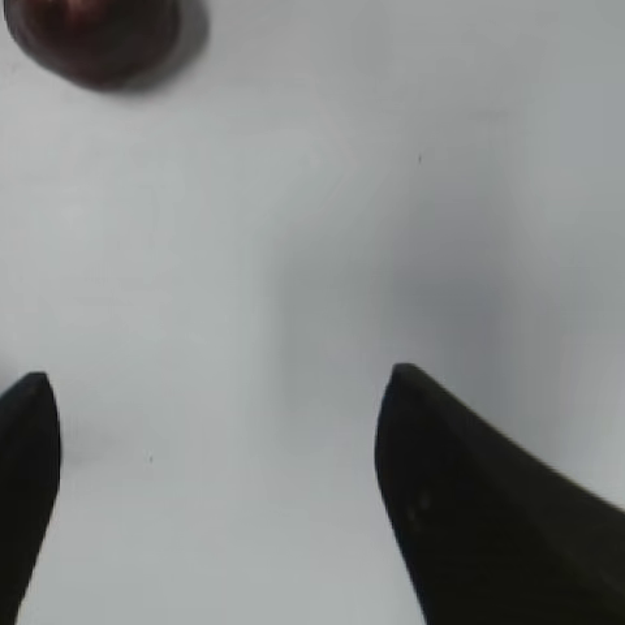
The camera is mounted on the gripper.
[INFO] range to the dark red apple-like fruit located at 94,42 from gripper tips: 17 cm
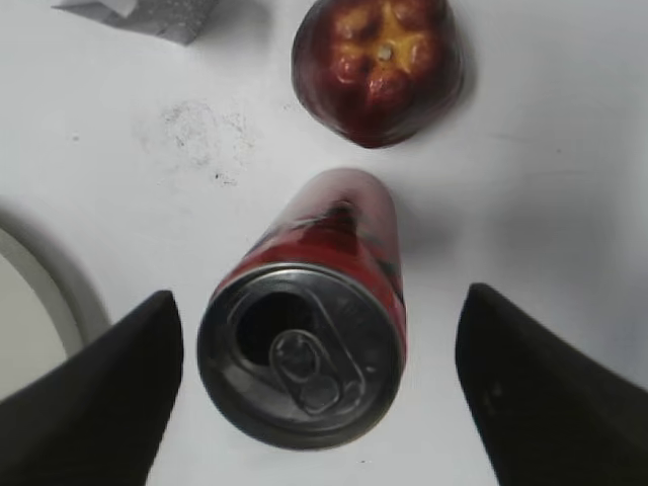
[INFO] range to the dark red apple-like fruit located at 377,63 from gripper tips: 10 cm
